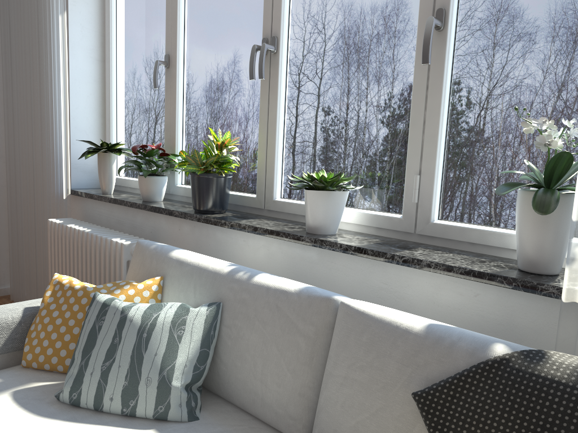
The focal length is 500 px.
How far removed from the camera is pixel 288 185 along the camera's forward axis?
2206 millimetres

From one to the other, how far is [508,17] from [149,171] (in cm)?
171

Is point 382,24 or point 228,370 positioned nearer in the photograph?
point 228,370

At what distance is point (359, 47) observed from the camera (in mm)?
1900

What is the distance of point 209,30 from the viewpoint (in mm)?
2498

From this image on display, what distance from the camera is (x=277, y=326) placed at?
1.42m

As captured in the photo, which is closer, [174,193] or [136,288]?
[136,288]

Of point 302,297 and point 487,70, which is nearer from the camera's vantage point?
point 302,297

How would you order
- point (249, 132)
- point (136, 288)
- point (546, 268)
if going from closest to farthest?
point (546, 268) < point (136, 288) < point (249, 132)

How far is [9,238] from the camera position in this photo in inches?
147

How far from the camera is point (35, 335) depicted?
1.72m

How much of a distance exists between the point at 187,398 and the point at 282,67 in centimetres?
140

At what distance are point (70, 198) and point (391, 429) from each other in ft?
8.29

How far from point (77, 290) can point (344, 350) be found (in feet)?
3.30

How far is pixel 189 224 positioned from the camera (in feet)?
7.55

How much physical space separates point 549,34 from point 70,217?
267 centimetres

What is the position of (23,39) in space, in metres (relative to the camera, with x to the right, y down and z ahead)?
(-1.72, -1.20, 3.24)

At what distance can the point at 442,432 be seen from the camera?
104cm

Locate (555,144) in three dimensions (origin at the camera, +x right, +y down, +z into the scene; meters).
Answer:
(0.68, -0.21, 1.27)

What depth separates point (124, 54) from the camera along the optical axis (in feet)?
10.1

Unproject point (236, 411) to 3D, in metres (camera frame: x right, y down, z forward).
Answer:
(-0.15, 0.55, 1.49)

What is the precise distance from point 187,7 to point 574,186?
2058 mm

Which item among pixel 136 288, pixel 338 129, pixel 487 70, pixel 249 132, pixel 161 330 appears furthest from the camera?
pixel 249 132
